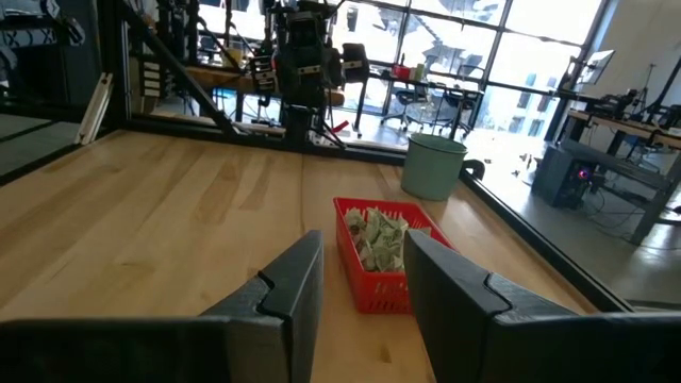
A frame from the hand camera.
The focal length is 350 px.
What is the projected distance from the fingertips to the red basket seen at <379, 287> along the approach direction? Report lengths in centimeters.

Roughly 16.2 cm.

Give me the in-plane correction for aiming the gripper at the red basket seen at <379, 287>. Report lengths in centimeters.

2.6 cm right, 13.5 cm down.

